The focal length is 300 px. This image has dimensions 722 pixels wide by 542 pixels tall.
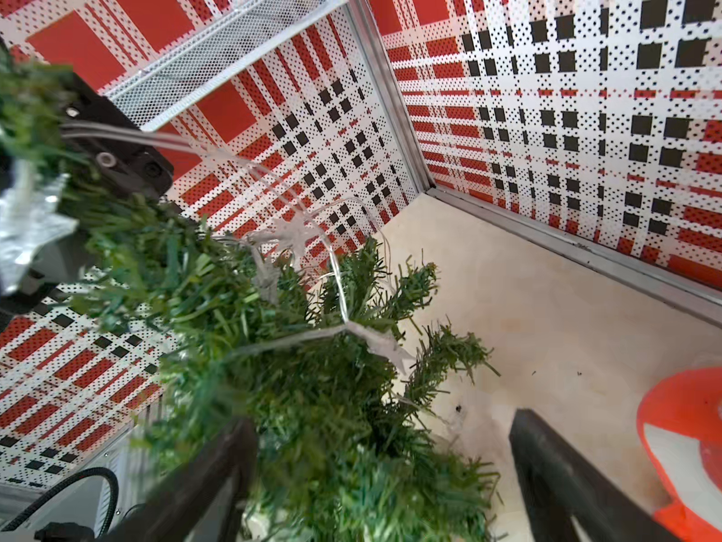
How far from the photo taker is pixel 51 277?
0.516 feet

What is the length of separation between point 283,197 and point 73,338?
43.2cm

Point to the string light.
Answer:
(292, 231)

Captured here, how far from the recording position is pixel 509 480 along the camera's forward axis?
314mm

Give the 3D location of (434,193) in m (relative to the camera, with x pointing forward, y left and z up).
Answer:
(0.719, -0.180, 0.174)

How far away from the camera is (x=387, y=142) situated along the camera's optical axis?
68.7cm

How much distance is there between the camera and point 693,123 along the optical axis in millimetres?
273

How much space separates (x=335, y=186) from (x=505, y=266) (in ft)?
1.27

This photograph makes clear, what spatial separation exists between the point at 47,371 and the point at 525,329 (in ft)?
2.61

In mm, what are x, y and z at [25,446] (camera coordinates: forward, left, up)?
(606, 618, -303)

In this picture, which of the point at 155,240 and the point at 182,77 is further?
the point at 182,77

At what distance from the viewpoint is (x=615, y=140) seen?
0.34m

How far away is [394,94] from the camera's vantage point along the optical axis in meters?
0.62

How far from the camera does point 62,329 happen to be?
55.4 cm

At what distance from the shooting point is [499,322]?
428 millimetres

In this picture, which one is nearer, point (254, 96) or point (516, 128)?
point (516, 128)

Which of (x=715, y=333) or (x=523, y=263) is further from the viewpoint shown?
(x=523, y=263)

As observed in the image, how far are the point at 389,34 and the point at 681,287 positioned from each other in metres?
0.57
